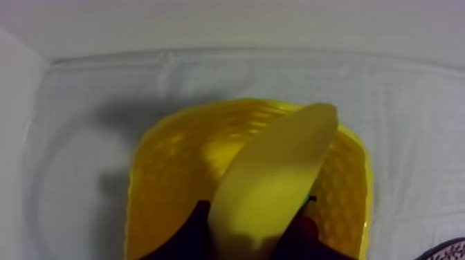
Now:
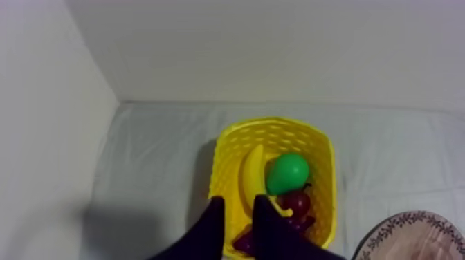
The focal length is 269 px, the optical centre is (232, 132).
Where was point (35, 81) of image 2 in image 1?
out of view
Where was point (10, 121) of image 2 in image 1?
out of view
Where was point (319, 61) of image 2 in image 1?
out of view
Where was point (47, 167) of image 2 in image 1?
out of view
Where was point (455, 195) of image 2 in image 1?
out of view
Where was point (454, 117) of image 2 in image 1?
out of view
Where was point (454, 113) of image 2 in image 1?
out of view
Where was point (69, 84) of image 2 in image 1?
out of view
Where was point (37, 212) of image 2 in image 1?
out of view
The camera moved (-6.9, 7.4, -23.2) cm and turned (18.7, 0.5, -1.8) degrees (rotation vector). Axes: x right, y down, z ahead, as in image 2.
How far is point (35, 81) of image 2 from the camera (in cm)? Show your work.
Match in image 1: out of view, so can't triangulate
Estimated depth ≈ 34.6 cm
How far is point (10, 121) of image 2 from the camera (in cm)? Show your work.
Match in image 1: out of view, so can't triangulate
Estimated depth ≈ 29.4 cm
